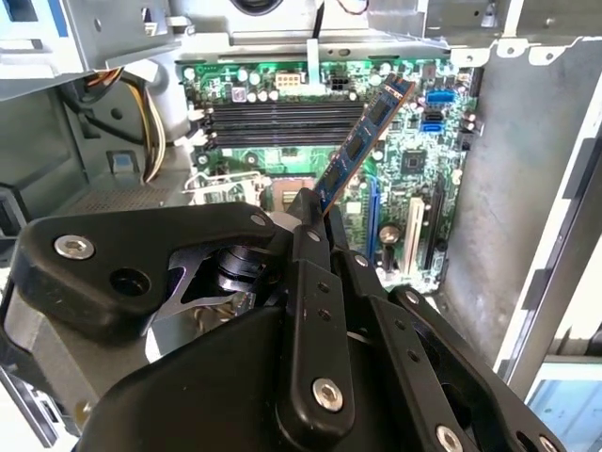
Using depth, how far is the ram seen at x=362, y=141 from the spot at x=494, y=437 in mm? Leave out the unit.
100

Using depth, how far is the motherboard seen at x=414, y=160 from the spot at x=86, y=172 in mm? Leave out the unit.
305

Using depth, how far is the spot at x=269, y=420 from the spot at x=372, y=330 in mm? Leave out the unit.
36

